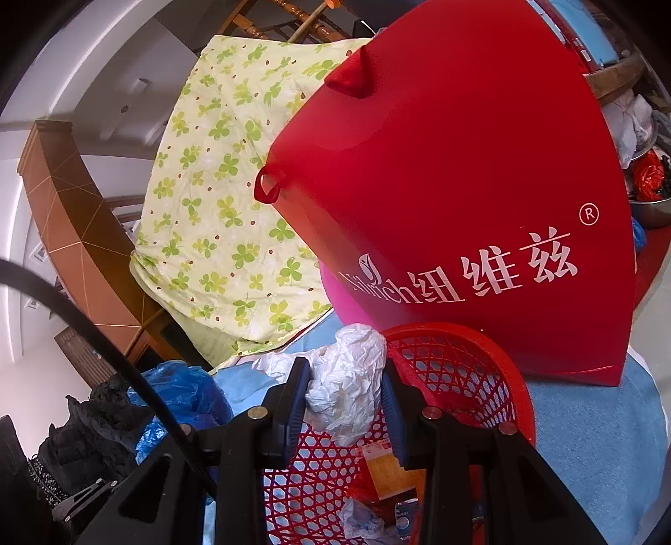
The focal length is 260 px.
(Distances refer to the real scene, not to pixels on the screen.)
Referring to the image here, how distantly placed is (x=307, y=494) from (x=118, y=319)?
4.189 ft

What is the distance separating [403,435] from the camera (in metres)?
0.068

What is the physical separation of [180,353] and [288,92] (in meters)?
1.173

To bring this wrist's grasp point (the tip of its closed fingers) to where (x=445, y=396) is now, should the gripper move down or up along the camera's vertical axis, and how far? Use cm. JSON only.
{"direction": "down", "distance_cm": 6.1}

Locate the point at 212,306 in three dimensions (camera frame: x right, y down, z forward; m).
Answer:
(-0.541, 0.045, 1.002)

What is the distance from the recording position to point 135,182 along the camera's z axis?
243.6cm

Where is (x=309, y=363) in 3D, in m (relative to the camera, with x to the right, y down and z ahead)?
(-0.013, 0.030, 0.111)

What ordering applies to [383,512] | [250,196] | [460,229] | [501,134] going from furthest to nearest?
[250,196] → [383,512] → [460,229] → [501,134]

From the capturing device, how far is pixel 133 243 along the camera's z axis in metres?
1.134

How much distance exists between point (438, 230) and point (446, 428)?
114 mm

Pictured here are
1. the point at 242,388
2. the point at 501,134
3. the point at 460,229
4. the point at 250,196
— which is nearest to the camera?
the point at 501,134

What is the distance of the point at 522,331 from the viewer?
0.159m

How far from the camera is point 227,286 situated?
40.65 inches

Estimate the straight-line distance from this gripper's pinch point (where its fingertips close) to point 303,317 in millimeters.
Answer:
788

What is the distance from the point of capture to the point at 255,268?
102.0 cm

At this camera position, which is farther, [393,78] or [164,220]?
[164,220]

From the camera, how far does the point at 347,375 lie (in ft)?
0.310

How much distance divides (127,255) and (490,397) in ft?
5.231

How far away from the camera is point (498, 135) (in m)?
0.084

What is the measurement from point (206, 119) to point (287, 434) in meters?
1.265

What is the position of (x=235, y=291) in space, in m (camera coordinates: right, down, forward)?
(-0.440, -0.019, 1.028)

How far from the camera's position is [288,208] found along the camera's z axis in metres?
0.239

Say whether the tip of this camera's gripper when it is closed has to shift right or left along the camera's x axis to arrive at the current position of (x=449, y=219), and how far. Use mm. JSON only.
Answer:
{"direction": "right", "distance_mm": 62}

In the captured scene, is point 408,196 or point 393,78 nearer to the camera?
point 393,78

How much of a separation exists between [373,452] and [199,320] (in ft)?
3.327

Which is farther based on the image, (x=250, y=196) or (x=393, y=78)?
(x=250, y=196)

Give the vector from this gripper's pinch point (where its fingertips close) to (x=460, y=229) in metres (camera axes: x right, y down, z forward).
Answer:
(0.069, -0.075, 0.005)
